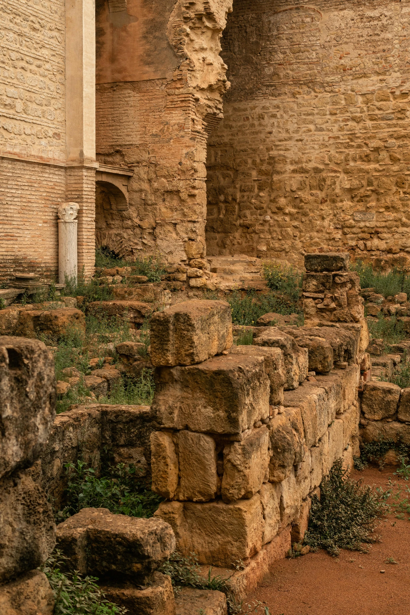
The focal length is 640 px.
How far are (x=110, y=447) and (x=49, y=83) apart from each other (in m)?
8.96

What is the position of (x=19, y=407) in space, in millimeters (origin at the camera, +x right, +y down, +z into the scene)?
(-609, 328, 2102)

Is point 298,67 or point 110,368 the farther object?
point 298,67

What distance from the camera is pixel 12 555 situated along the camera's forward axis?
7.02ft

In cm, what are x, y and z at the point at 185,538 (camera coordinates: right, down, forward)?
(-12, 141, 391)

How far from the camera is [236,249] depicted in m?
16.2

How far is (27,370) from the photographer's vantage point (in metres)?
2.13

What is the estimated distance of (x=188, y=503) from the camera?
3.93 metres

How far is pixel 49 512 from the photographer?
7.61 ft

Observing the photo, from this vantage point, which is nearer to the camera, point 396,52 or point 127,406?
point 127,406

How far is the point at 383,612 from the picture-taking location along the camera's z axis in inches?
150

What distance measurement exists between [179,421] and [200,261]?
985 centimetres

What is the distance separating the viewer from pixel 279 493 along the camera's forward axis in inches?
172

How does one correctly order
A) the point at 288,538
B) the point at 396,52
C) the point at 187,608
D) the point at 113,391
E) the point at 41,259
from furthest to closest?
the point at 396,52, the point at 41,259, the point at 113,391, the point at 288,538, the point at 187,608

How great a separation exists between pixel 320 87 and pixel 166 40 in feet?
13.0

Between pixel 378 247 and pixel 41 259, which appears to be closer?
pixel 41 259

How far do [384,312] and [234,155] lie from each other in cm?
637

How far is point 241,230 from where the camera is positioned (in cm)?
1614

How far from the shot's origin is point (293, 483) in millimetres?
4613

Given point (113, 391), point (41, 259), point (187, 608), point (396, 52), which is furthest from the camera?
point (396, 52)

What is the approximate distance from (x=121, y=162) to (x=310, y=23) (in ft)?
18.6

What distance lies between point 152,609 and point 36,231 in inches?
385

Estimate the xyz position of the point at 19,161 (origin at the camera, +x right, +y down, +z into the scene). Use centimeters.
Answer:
(-331, -261, 1145)
